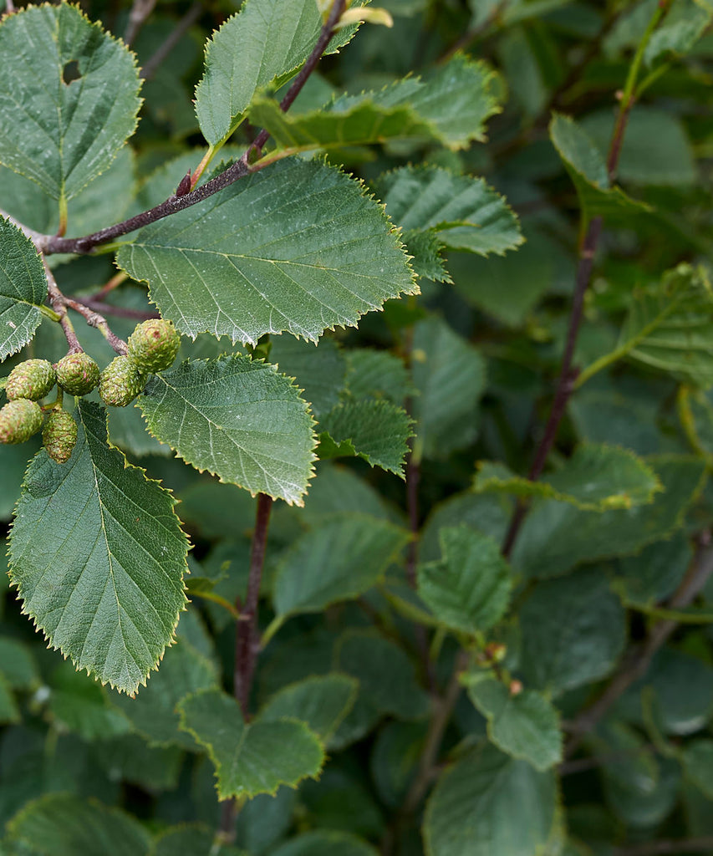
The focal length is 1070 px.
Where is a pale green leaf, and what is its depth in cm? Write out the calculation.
Pixel: (272, 256)
Edges: (128, 272), (397, 243)
Size in the image = sqrt((397 - 128)^2 + (272 - 243)^2) = 271 px
True size ≈ 6.3 cm
Distance = focal length * true size / size in the image = 1070 * 6.3 / 271 = 24.9 cm
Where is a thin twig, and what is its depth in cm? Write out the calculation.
Pixel: (247, 642)
Edges: (226, 843), (262, 493)
Size in the image = sqrt((262 - 226)^2 + (843 - 493)^2) = 352 px
True size ≈ 10.5 cm
Distance = focal length * true size / size in the image = 1070 * 10.5 / 352 = 31.9 cm
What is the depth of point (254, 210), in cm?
25.4
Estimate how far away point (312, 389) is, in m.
0.294
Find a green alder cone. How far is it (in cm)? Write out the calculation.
Pixel: (60, 435)
Edges: (59, 463), (60, 410)
Size in the image = sqrt((60 - 59)^2 + (463 - 410)^2) = 53 px
True size ≈ 1.2 cm
Distance = focal length * true size / size in the image = 1070 * 1.2 / 53 = 24.2 cm
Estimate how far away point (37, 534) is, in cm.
24.6
